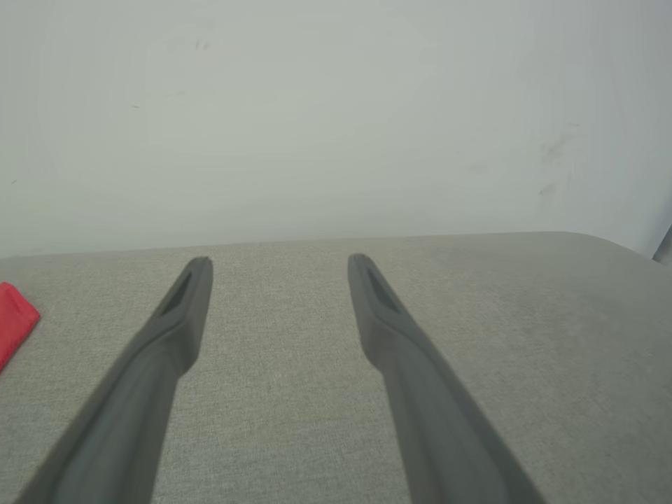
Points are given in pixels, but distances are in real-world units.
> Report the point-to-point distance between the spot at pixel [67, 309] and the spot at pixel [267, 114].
414 mm
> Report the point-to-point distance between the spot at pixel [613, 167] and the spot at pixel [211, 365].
998 mm
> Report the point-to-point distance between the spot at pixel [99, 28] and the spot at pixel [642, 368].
750 mm
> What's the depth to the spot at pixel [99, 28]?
430 mm
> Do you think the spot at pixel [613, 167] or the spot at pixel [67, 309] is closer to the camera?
the spot at pixel [67, 309]
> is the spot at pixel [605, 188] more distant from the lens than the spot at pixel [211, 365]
yes
